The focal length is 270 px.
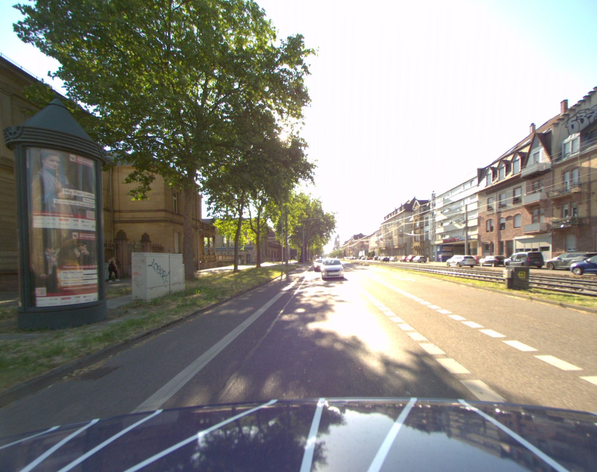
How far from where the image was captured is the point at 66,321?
6.28m

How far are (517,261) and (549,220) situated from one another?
707cm

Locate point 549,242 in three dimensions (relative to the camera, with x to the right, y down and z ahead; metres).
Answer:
(29.29, 0.78, 29.04)

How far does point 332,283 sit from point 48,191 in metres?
13.5

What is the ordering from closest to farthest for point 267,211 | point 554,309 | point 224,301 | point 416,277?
point 554,309 → point 224,301 → point 416,277 → point 267,211

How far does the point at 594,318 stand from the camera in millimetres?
5407

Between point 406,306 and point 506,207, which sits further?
point 506,207

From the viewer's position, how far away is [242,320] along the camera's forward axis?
767 cm

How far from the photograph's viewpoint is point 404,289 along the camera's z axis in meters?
12.6

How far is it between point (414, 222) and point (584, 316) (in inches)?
2795

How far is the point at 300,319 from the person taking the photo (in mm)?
7342

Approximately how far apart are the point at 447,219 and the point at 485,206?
42.8ft

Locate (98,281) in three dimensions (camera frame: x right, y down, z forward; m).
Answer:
(-4.85, 1.14, 7.02)

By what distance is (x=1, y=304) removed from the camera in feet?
33.0

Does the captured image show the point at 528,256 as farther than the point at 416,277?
Yes

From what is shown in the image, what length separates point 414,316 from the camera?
271 inches

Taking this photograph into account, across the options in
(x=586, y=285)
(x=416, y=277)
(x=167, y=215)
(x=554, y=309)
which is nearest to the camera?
(x=554, y=309)

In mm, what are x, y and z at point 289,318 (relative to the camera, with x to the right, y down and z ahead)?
(-233, 2375, 7567)

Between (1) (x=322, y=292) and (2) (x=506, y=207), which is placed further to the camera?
(2) (x=506, y=207)

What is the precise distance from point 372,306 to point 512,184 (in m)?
39.4

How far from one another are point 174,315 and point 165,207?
19960 mm

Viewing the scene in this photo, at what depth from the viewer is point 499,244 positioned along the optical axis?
37.8 metres

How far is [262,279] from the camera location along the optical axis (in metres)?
19.9
